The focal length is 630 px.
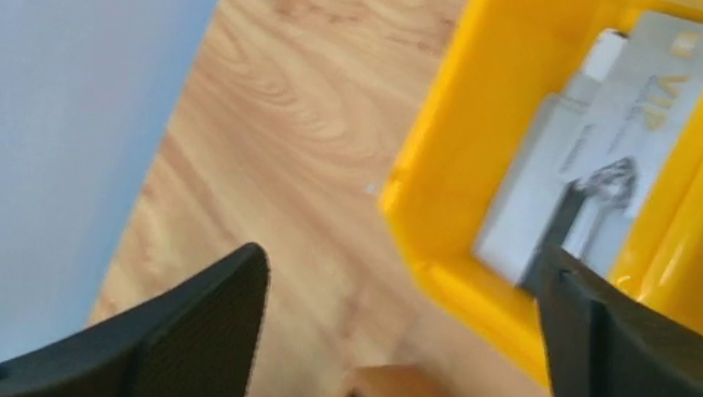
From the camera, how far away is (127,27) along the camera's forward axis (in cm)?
58.9

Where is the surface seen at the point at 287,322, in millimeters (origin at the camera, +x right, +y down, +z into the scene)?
(-42, 85, 445)

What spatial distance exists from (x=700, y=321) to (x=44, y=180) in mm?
583

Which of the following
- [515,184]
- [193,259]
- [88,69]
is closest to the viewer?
[515,184]

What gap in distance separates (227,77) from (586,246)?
0.38 metres

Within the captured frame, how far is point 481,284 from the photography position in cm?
28.8

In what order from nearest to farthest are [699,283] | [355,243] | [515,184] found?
[699,283], [515,184], [355,243]

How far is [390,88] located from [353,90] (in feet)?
0.12

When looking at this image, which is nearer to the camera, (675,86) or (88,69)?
(675,86)

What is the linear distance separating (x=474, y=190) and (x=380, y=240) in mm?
102

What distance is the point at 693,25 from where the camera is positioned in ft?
0.81

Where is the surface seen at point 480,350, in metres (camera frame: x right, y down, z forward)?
(0.067, 0.079, 0.324)

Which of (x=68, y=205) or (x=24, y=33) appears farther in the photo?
(x=68, y=205)

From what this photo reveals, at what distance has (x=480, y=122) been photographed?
28.2cm

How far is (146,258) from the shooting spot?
2.010 feet

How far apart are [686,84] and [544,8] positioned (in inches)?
2.69

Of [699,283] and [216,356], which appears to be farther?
[699,283]

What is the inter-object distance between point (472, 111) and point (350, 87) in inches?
6.64

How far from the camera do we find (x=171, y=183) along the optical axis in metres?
0.60

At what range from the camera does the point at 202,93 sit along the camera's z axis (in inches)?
22.98

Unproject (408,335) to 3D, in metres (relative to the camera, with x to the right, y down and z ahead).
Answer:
(0.033, 0.078, 0.361)

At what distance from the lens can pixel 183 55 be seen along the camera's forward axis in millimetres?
626

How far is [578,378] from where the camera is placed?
0.11 meters
